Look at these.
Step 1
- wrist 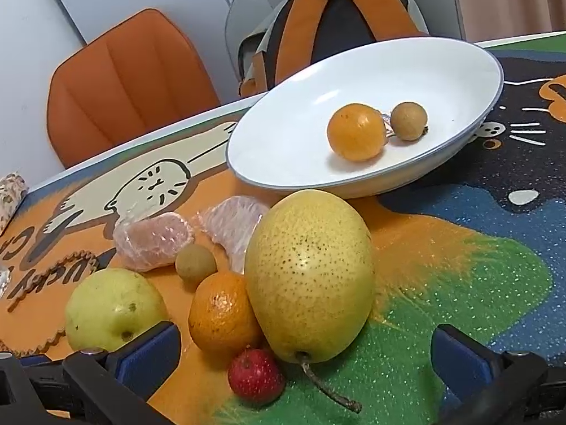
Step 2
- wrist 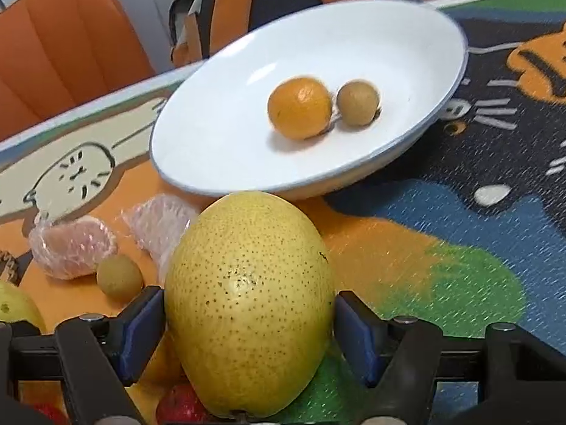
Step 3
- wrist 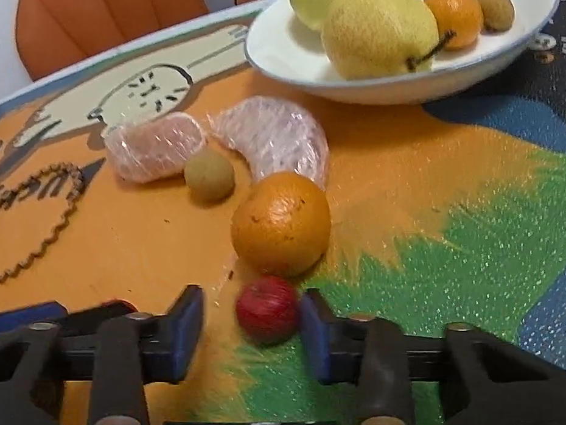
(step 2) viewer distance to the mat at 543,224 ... 17 cm
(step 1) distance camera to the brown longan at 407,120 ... 27 cm
